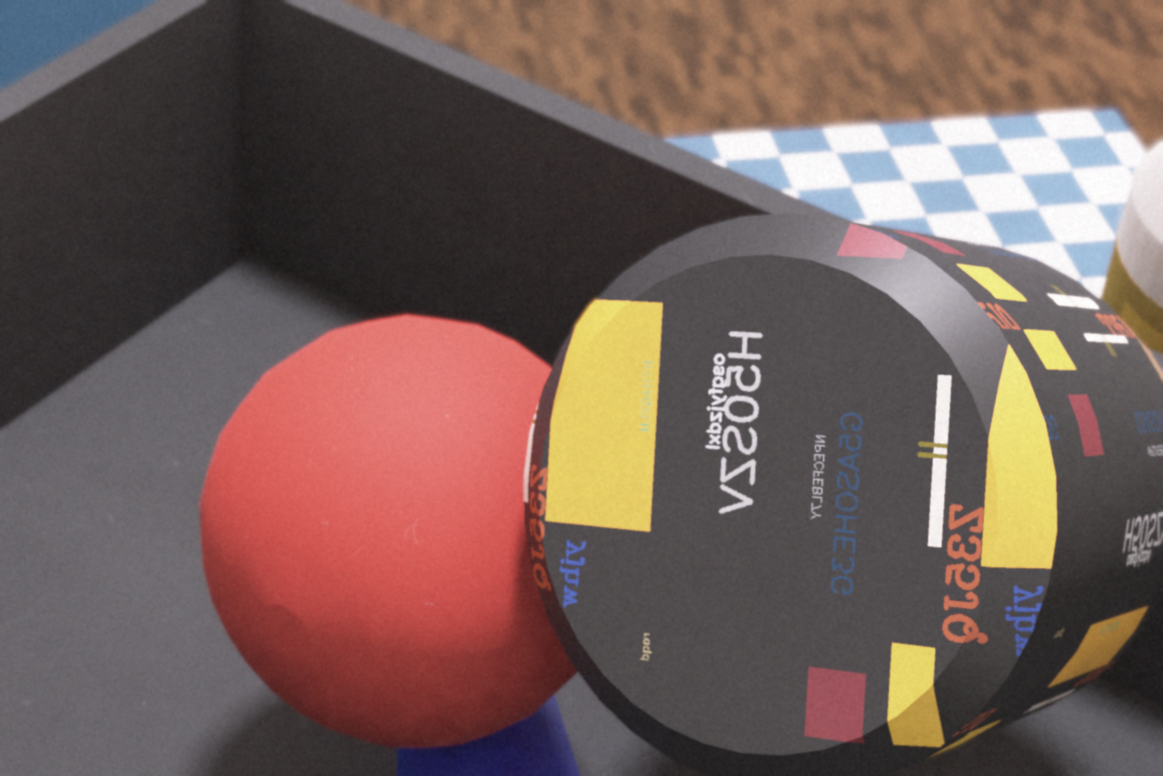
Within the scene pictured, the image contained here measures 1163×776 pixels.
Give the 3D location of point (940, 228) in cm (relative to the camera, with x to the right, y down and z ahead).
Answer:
(8.8, -3.9, 55.9)

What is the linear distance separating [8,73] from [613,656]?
4.853 ft

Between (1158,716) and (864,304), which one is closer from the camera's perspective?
(864,304)

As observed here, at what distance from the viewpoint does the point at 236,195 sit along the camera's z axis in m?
0.514

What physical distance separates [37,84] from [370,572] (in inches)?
6.23

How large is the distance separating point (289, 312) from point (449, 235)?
0.049 metres

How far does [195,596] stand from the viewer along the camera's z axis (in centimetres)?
44.3

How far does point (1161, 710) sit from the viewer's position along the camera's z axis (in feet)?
1.432

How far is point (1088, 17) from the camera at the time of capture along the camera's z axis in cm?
235.7

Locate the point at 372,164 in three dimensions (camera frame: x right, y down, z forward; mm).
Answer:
(-45, -48, 488)

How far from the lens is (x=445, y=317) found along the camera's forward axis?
50.0 centimetres

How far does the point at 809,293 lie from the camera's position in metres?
0.306

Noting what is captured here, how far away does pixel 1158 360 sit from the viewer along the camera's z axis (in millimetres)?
403

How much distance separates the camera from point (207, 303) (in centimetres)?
51.3

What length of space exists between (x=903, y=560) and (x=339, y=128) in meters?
0.224

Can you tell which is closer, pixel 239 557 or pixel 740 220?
pixel 740 220

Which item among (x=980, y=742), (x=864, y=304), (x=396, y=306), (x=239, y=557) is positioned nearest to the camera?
(x=864, y=304)

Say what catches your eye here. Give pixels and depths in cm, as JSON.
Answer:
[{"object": "jar", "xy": [842, 494], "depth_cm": 30.4}]
